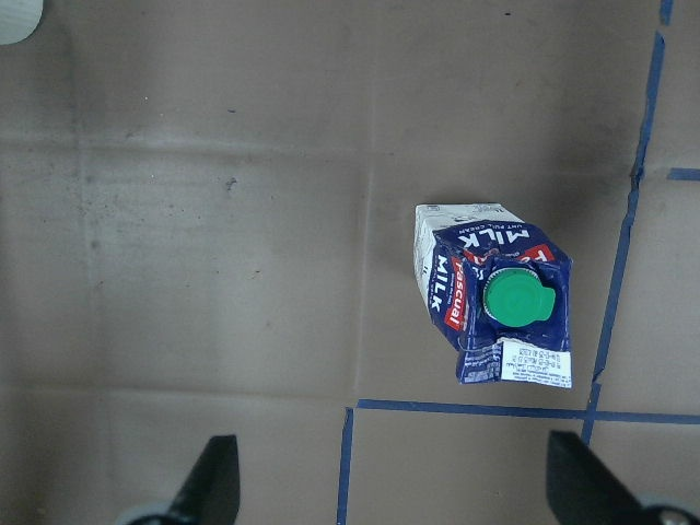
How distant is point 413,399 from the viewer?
49.7cm

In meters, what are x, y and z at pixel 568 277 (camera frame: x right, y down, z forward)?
(0.117, 0.008, 0.275)

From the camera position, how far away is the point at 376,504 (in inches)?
20.77

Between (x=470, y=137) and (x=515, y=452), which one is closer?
(x=470, y=137)

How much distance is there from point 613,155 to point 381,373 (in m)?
0.28

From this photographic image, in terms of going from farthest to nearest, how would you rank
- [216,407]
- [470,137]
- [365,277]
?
[216,407] → [365,277] → [470,137]

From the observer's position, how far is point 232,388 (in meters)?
0.50

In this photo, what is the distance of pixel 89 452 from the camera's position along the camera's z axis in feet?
1.69

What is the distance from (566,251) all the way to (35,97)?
1.577 feet

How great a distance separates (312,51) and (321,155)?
84 mm

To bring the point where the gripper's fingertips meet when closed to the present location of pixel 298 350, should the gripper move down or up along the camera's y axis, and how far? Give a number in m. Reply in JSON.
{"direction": "down", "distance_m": 0.026}

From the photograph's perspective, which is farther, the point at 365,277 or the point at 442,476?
the point at 442,476

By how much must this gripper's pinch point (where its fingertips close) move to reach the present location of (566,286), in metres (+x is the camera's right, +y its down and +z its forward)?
(0.103, -0.045, 0.114)

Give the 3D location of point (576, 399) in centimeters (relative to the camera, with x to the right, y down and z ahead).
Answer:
(21.9, 13.4, 49.6)

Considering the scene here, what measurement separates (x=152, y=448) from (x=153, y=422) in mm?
30

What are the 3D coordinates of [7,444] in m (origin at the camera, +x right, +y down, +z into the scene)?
(-0.352, 0.186, 0.515)

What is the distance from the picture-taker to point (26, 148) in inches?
17.35

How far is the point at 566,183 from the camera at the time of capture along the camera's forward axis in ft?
1.46

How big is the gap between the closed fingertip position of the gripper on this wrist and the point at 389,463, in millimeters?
384

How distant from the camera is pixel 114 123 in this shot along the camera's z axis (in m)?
0.43

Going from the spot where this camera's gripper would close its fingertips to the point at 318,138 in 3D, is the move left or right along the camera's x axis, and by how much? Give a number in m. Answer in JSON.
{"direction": "left", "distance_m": 0.040}

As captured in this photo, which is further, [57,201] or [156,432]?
[156,432]

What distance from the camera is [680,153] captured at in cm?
43.7

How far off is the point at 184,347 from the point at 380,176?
24.5cm

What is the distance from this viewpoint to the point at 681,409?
49.8 cm

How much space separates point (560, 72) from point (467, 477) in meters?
0.39

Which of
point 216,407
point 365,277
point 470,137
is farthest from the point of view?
point 216,407
